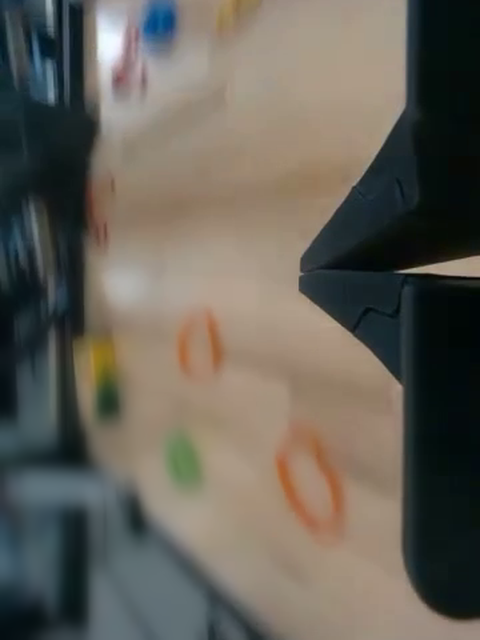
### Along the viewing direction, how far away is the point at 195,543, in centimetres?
40.6

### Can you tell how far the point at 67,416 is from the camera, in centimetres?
65.1

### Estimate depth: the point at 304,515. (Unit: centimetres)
29.2

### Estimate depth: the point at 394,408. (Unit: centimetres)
23.4

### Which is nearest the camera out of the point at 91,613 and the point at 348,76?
point at 348,76

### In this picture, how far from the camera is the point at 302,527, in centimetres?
29.5

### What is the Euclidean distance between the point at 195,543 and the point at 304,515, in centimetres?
16.2

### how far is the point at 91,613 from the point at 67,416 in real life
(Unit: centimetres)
29.6

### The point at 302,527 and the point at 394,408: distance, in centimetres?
11.8

